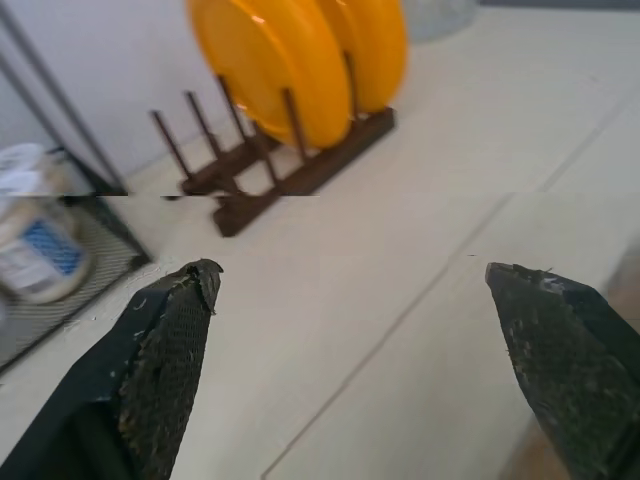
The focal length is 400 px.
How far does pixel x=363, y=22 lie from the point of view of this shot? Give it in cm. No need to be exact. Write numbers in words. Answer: thirty-one centimetres
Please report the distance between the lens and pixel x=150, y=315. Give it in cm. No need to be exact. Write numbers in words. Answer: seven centimetres
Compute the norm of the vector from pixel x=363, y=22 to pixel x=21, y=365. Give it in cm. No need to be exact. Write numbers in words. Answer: thirty-eight centimetres
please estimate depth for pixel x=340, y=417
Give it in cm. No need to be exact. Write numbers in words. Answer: twenty-two centimetres
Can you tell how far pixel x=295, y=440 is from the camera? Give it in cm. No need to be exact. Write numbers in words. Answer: twenty-two centimetres
